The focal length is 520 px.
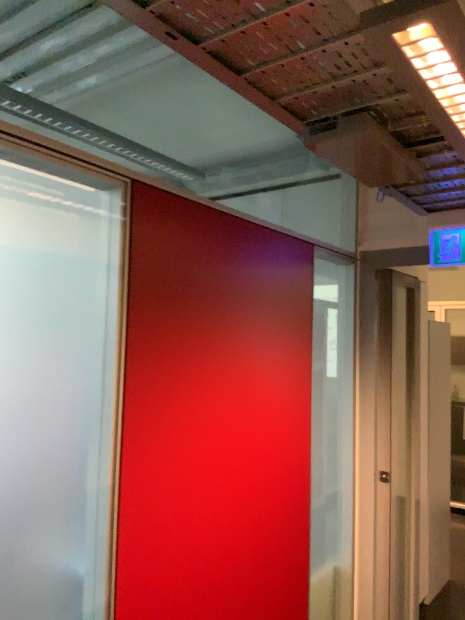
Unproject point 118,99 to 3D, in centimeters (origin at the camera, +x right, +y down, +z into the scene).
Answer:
(-78, -142, 362)

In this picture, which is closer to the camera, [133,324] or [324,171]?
[133,324]

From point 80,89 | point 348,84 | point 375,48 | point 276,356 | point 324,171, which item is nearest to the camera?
point 375,48

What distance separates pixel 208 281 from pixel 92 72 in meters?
2.21

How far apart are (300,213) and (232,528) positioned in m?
1.60

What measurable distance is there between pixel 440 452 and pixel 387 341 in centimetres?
137

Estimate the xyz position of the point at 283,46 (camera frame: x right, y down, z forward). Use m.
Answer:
(0.11, -0.53, 1.08)

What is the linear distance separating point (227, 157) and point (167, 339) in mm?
2378

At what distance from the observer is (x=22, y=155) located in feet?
3.92

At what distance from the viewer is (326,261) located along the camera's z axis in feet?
8.41

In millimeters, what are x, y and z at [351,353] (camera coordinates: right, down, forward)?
(604, 254, 2631)

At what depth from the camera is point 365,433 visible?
259 cm

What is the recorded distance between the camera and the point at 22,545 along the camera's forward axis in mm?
1234

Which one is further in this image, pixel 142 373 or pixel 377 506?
pixel 377 506

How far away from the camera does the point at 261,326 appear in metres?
1.89

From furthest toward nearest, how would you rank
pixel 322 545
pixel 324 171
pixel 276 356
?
1. pixel 324 171
2. pixel 322 545
3. pixel 276 356

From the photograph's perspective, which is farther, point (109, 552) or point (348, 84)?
point (109, 552)

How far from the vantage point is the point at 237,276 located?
1786mm

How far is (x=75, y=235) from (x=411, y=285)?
6.87 ft

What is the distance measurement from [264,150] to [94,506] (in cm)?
270

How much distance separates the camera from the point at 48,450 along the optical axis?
50.7 inches

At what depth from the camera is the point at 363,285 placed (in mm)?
2658

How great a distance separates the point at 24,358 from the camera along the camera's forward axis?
1.24 meters
